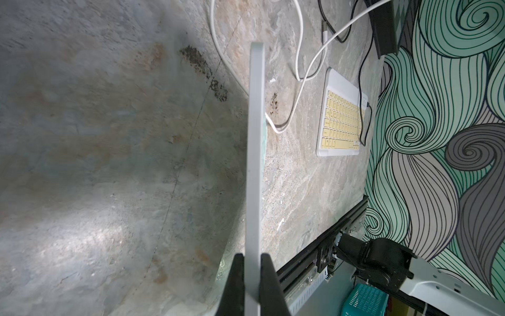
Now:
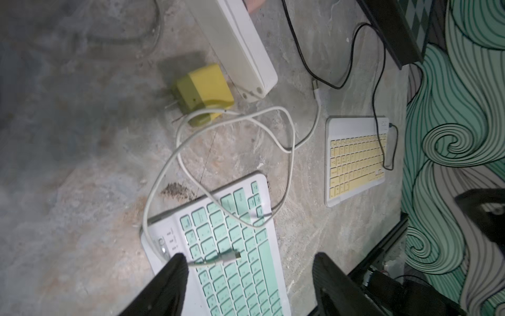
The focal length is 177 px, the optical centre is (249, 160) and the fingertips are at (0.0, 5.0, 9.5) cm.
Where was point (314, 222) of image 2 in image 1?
[306, 166]
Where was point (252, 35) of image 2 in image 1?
out of view
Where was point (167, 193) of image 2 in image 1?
[185, 56]
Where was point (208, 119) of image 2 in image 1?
out of view
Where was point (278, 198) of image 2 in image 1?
[282, 124]
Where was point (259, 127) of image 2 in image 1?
[277, 39]
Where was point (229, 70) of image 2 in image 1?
out of view
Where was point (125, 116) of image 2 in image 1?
out of view
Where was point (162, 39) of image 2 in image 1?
out of view
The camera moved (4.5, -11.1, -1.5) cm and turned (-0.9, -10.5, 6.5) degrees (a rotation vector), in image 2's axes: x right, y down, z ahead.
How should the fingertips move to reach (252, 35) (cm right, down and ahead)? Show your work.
Match in image 1: out of view, so can't triangulate
Depth by eye ≈ 15.9 cm
Right of the camera ≈ 0.3 cm
Down from the camera ≈ -10.6 cm
Offset = (right, down, depth) - fingertips = (0.3, -10.6, 15.9) - (0.0, 5.0, 9.5) = (0.3, -15.6, 6.4) cm
If I closed now, would that point be between the fingertips? no
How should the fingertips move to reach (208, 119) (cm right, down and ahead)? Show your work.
Match in image 1: out of view, so can't triangulate
Depth by eye ≈ 16.4 cm
Right of the camera ≈ -3.7 cm
Down from the camera ≈ -3.5 cm
Offset = (right, down, depth) - fingertips = (-3.7, -3.5, 16.4) - (0.0, 5.0, 9.5) = (-3.7, -8.5, 6.9) cm
If I closed now, would that point be between the fingertips? no
